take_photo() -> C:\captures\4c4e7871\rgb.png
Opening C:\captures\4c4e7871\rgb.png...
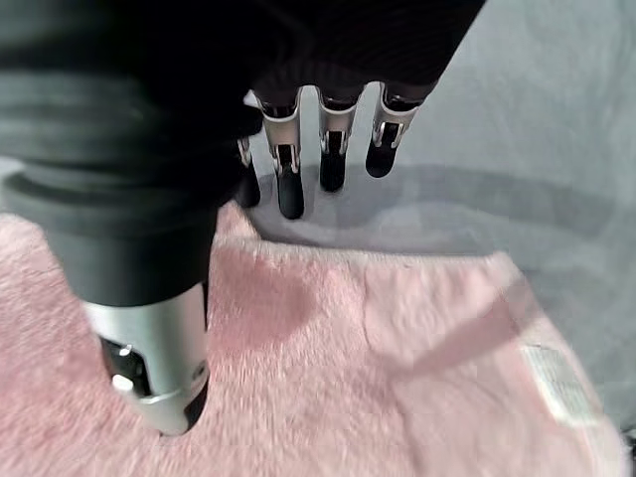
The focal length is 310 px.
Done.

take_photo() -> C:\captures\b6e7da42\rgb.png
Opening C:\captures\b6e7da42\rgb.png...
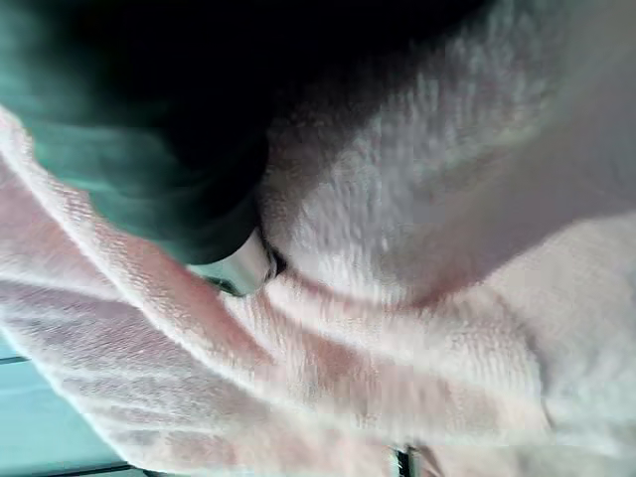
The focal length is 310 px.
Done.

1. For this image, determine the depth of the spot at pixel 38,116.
0.068 m
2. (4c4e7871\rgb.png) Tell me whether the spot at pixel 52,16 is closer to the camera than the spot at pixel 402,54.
yes
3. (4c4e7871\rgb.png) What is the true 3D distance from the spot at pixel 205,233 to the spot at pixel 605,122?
0.392 m
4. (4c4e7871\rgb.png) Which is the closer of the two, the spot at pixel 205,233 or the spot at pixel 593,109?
the spot at pixel 205,233
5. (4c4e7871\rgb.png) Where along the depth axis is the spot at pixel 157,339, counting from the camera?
0.071 m
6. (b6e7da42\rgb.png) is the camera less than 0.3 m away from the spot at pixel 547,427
yes
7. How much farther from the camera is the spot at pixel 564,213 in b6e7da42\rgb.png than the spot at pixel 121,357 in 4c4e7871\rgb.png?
0.042 m
